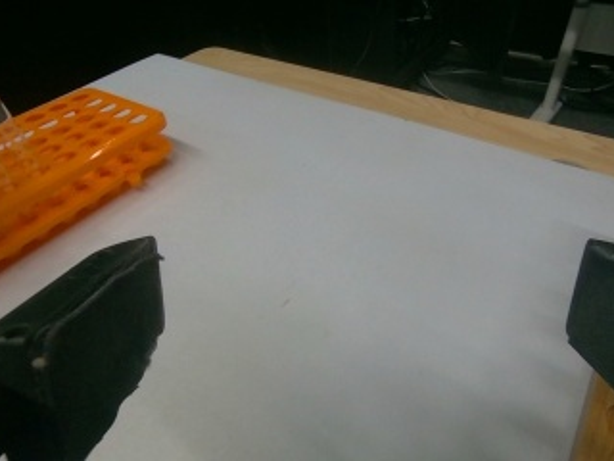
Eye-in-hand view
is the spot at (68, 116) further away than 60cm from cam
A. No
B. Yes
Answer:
A
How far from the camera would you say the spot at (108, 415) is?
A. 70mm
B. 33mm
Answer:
A
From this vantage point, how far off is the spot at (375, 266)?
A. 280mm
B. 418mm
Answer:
A
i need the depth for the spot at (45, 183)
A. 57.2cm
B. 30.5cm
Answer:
B
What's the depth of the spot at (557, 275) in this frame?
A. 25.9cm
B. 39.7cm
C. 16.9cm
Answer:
A
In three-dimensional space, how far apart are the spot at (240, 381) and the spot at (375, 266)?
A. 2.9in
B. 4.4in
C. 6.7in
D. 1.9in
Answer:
B
